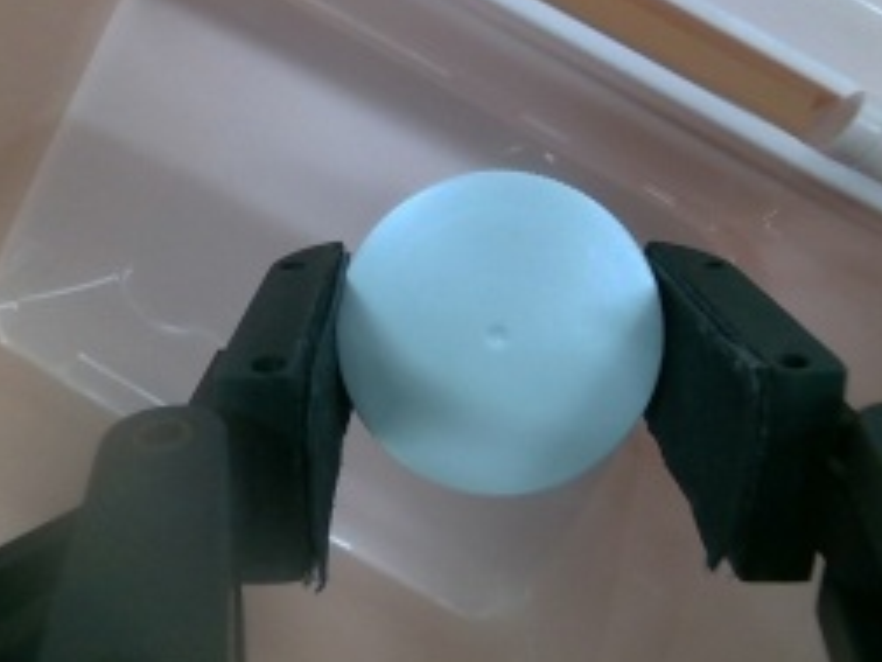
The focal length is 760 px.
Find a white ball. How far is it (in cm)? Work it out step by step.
Position in the image: (502, 323)
Edges: (498, 173), (498, 492)
Apparent size = 492 - 173 = 319 px
Physical size: about 3.8 cm
Distance from the camera = focal length * physical size / apparent size = 760 * 3.8 / 319 = 9.1 cm
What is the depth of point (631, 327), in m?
0.089
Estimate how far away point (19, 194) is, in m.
0.240
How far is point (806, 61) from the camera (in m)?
0.103
